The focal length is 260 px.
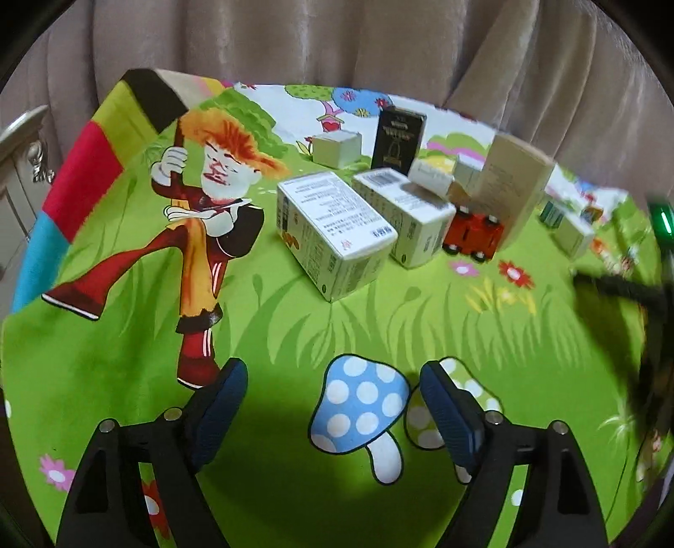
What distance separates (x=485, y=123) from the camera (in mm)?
361

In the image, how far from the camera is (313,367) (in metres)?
0.123

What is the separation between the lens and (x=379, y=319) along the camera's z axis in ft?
0.473

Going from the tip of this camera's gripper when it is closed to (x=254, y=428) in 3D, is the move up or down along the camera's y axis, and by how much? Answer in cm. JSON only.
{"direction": "down", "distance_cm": 2.7}

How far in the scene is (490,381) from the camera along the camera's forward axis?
0.121 meters

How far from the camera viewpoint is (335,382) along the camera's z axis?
11.9 cm

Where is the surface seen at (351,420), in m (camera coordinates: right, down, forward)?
(0.008, 0.059, 0.107)

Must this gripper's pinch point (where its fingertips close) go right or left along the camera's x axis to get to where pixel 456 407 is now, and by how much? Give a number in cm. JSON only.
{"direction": "right", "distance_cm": 4.3}

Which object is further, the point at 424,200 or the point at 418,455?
the point at 424,200

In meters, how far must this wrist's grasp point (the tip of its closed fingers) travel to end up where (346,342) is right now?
0.011

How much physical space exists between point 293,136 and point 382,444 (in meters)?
0.341

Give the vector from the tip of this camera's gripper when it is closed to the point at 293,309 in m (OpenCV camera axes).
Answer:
(-0.022, -0.024, 0.013)

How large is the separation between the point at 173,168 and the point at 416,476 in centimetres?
25.0

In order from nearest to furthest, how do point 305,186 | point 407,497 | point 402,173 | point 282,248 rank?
point 407,497 → point 305,186 → point 282,248 → point 402,173

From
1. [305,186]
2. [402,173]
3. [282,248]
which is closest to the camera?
[305,186]

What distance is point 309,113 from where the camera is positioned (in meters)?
0.323

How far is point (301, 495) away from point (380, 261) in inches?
4.83

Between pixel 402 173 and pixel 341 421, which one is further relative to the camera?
pixel 402 173

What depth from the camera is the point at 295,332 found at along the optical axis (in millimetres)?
135

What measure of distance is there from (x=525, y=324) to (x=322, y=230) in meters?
0.155

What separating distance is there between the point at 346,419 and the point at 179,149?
0.732ft

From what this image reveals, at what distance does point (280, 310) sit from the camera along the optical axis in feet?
0.470

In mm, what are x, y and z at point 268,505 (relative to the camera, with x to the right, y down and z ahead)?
(-27, 88, 78)

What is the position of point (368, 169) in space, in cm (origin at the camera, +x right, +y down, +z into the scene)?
(4.0, -13.8, 27.1)

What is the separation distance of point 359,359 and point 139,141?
0.212 m

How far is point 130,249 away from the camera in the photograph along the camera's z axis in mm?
117

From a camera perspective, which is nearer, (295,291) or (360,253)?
(360,253)
